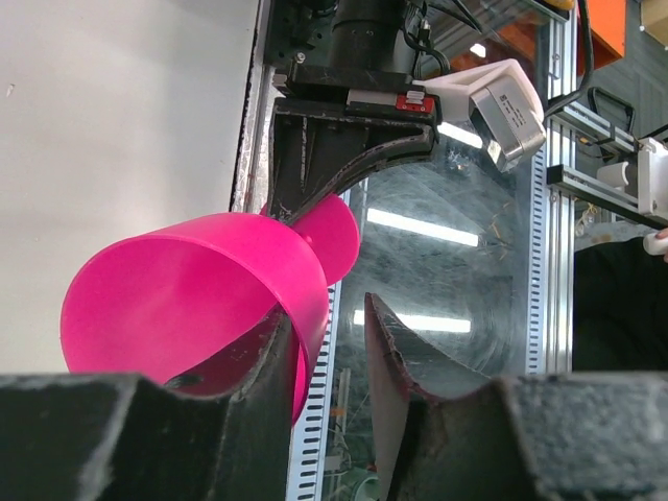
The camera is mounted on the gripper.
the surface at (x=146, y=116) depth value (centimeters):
35.6
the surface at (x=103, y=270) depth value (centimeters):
14.0
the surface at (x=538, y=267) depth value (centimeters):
63.3
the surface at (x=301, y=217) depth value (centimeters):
26.8
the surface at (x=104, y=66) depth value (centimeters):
34.1
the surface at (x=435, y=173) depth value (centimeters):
53.2
